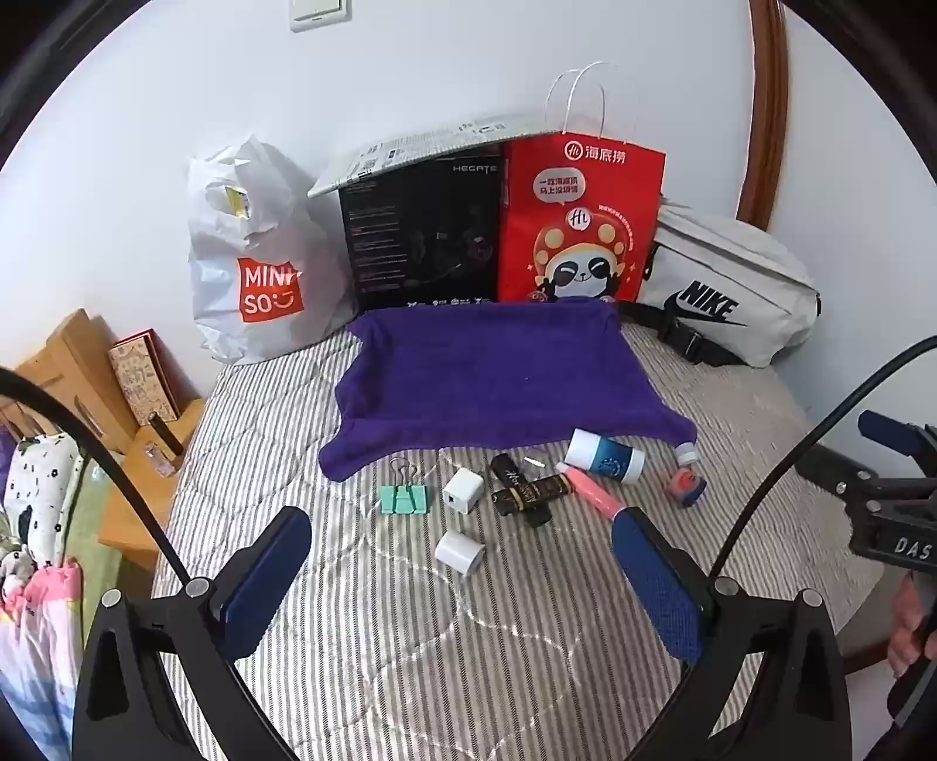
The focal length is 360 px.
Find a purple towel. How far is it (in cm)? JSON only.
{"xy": [496, 376], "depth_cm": 43.0}
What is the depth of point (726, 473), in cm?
32.4
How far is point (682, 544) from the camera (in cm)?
27.3
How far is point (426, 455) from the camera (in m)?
0.359
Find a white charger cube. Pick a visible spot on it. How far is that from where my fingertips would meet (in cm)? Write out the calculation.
Where the fingertips would meet: pixel (461, 499), depth ≈ 13.1 cm
White charger cube: pixel (463, 490), depth ≈ 30.3 cm
Ahead = object depth - fingertip depth = 30.3 - 13.1 = 17.2 cm
Right of the fingertips ≈ 0.1 cm
Down from the fingertips ≈ 3.8 cm
Distance = √(ahead² + right² + down²) = √(17.2² + 0.1² + 3.8²) = 17.6 cm
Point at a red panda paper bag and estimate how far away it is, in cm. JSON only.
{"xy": [580, 196], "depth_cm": 40.6}
